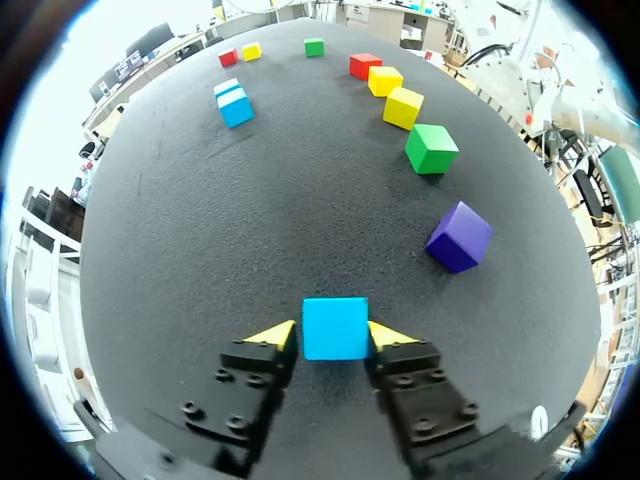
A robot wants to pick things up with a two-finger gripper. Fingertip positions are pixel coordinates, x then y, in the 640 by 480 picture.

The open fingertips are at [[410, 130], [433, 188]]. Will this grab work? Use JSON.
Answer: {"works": true}

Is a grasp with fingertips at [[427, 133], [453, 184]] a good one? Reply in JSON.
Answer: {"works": true}

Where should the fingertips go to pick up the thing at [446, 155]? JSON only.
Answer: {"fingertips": [[398, 145], [454, 170]]}

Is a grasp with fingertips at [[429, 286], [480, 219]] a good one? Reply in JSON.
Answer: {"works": true}

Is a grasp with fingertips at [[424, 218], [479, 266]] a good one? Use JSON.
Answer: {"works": true}

